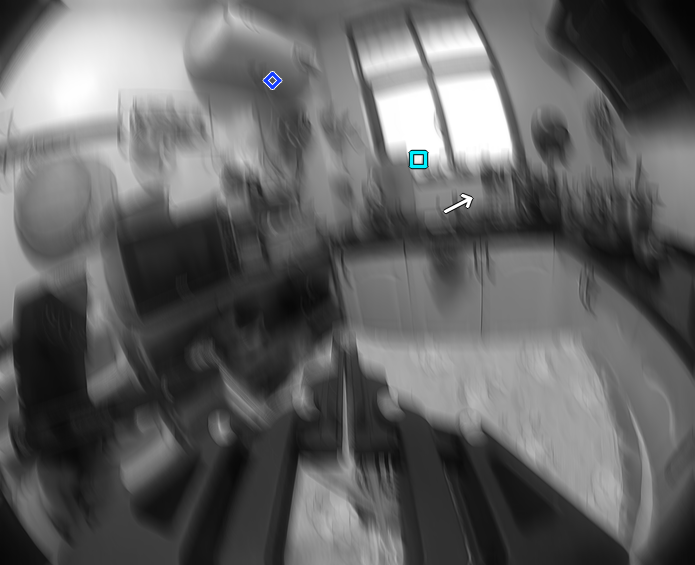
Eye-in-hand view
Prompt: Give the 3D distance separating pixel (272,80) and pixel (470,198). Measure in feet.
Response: About 5.1 feet.

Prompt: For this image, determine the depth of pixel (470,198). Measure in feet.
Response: About 5.2 feet.

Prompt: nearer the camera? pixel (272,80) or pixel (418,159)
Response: Pixel (272,80).

